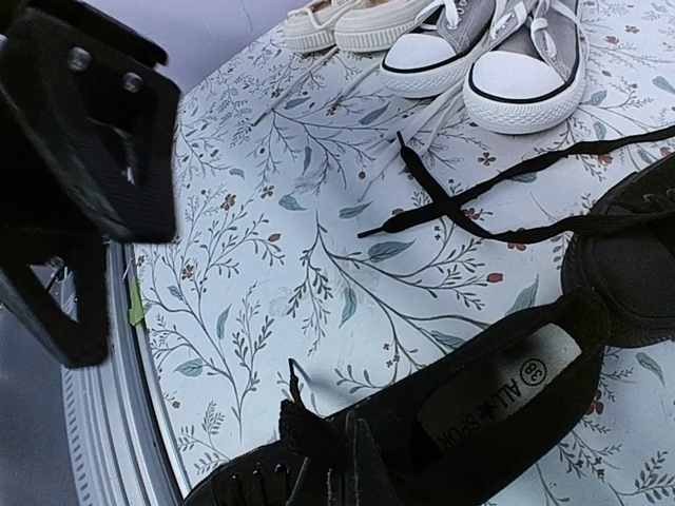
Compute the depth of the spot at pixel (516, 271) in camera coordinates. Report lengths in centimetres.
19.1 centimetres
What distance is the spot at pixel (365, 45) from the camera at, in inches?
13.3 inches
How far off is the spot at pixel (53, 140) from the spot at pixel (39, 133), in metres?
0.007 metres
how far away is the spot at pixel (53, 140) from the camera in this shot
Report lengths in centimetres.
6.2 centimetres
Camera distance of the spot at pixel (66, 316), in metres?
0.080 metres
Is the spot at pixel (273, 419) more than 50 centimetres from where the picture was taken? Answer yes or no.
no
